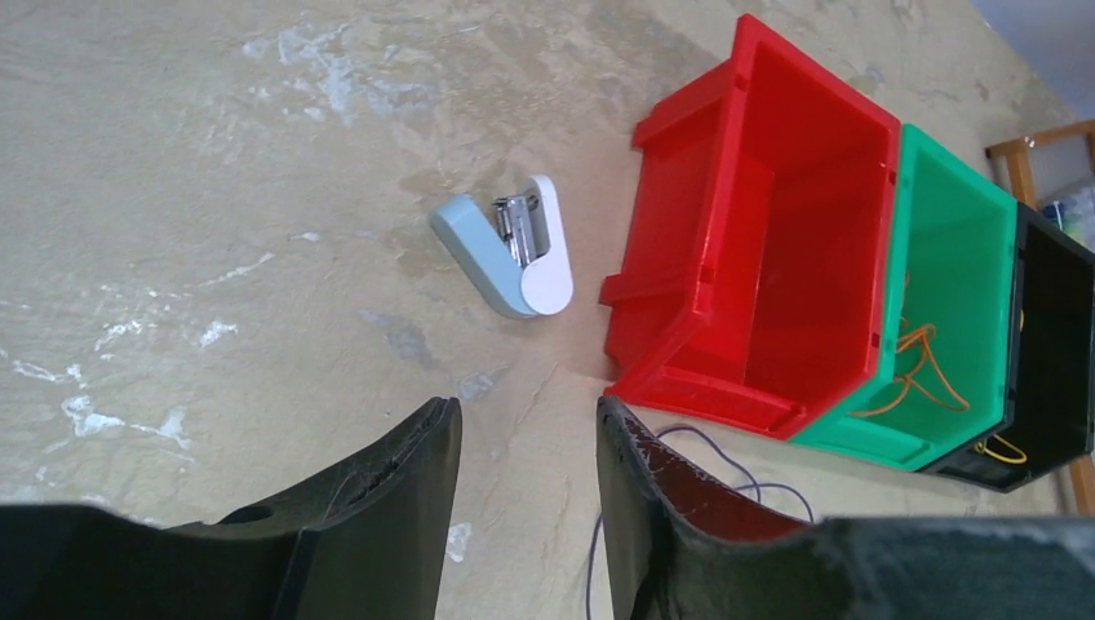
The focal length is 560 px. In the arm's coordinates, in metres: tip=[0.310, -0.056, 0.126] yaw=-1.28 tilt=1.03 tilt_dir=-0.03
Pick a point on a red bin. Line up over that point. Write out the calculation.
Red bin: at (743, 293)
Spot straight below the gripper: (420, 398)
Gap right in the image ≈ 0.196 m
Gap up in the image ≈ 0.061 m
Image right, in the arm's axes = (cos(yaw), sin(yaw)) = (cos(-1.28), sin(-1.28)) = (0.287, -0.958)
Image up, in the arm's axes = (-sin(yaw), cos(yaw)) = (0.958, 0.287)
Move = gap right · image right + gap up · image up = 0.196 · (0.287, -0.958) + 0.061 · (0.958, 0.287) = (0.115, -0.170) m
Goal = tip + move = (0.310, -0.056) + (0.115, -0.170) = (0.425, -0.226) m
Distance to move = √(0.115² + (-0.170)²) = 0.205 m
Lined up before moving (within 0.02 m)? 0.205 ≥ 0.02, so no
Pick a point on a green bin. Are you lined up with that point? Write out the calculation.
Green bin: at (952, 248)
Spot straight below the gripper: (420, 398)
Gap right in the image ≈ 0.337 m
Gap up in the image ≈ 0.096 m
Image right, in the arm's axes = (cos(yaw), sin(yaw)) = (cos(-1.28), sin(-1.28)) = (0.287, -0.958)
Image up, in the arm's axes = (-sin(yaw), cos(yaw)) = (0.958, 0.287)
Move = gap right · image right + gap up · image up = 0.337 · (0.287, -0.958) + 0.096 · (0.958, 0.287) = (0.189, -0.295) m
Goal = tip + move = (0.310, -0.056) + (0.189, -0.295) = (0.499, -0.351) m
Distance to move = √(0.189² + (-0.295)²) = 0.350 m
Lined up (within 0.02 m)? 0.350 ≥ 0.02, so no
